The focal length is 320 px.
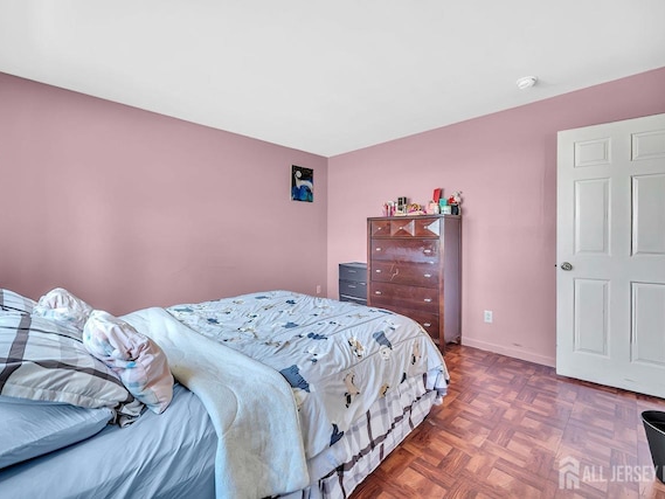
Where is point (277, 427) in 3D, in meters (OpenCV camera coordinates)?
(-0.20, 0.63, 1.13)

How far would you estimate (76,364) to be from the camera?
935mm

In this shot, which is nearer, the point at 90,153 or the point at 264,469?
the point at 264,469

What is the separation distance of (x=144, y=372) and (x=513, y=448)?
1858mm

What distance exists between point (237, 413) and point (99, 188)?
2649mm

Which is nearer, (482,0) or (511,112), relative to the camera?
(482,0)

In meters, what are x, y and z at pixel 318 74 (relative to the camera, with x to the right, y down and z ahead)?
(-0.10, -1.30, 2.35)

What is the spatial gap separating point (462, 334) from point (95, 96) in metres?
4.11

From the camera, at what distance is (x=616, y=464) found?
1.60 m

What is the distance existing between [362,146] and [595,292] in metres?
2.91

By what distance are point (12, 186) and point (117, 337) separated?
2318 millimetres

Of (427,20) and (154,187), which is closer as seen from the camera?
(427,20)

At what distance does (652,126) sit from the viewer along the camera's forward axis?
2189 millimetres

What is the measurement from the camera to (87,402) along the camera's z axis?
0.89 metres

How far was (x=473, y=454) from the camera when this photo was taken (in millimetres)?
1678

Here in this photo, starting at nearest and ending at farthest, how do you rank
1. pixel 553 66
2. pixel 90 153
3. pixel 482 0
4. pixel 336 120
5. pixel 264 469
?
pixel 264 469, pixel 482 0, pixel 553 66, pixel 90 153, pixel 336 120

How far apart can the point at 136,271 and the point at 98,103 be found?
1507 millimetres

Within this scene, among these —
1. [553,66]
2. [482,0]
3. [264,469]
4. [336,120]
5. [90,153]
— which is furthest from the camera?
[336,120]

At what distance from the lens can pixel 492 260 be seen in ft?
10.3

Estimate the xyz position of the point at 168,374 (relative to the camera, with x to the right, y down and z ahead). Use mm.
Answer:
(-578, 441, 1114)

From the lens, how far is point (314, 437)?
1.22m

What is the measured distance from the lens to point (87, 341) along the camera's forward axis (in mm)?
1073

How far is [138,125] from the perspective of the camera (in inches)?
116
